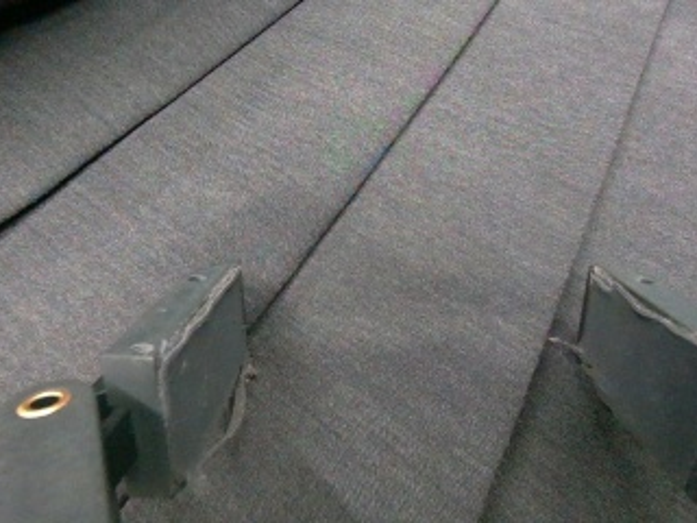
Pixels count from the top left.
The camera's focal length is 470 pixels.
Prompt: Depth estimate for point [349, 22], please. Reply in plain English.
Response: I'd say 146 mm.

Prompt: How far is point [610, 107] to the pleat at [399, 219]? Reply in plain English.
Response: Best guess: 68 mm.

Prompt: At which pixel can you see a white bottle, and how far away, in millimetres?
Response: No white bottle in view, so I can't say.

